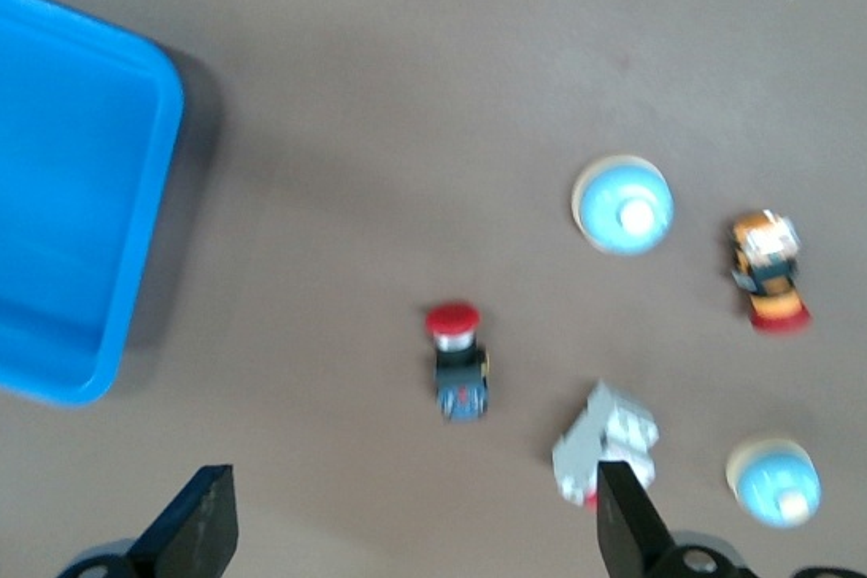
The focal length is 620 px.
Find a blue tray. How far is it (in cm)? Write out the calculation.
Pixel: (62, 104)
Opposite edges: (63, 7), (63, 404)
Apparent span = 404 - 7 = 397 px
Real span ≈ 26.4 cm
Depth = focal length · real span / apparent span = 620 · 26.4 / 397 = 41.2 cm
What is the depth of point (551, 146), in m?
0.407
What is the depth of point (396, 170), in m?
0.411
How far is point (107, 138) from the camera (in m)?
0.401
